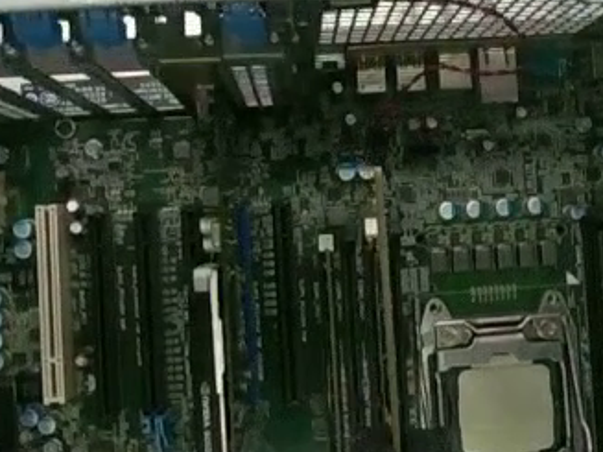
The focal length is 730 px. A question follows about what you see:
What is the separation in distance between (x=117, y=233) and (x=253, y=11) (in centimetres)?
15.5

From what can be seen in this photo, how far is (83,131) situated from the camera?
33.8cm

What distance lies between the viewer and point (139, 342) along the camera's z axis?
33.6 cm

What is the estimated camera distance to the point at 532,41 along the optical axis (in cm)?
30.7

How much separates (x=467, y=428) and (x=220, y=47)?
0.675 feet

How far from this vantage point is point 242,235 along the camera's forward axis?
0.34 metres

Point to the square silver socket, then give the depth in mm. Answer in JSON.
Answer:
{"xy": [508, 406], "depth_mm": 330}

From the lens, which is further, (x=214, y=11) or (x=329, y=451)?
(x=329, y=451)

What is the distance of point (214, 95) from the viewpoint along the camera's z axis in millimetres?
285

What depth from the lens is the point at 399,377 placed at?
1.093ft

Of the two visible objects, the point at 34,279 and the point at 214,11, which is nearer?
the point at 214,11

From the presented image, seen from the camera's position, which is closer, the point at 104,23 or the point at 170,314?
the point at 104,23

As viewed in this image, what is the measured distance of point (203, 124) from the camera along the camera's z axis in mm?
338

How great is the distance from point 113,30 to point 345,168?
13.8cm

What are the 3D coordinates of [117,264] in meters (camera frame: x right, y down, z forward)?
(-0.082, 0.017, 0.336)

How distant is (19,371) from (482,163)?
0.23 meters

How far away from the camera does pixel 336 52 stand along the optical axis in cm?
31.0

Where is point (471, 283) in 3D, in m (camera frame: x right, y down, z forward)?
(0.079, 0.026, 0.337)
